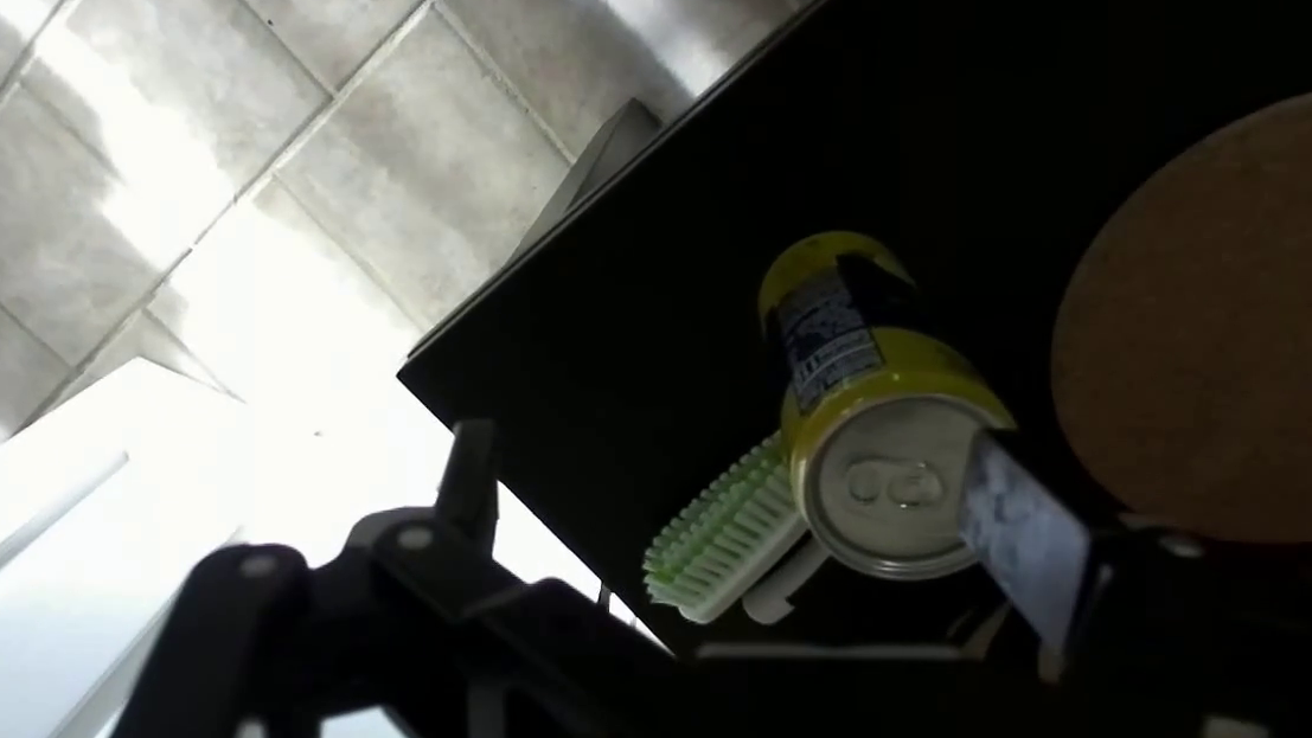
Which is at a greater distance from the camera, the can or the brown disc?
brown disc
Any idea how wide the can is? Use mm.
52
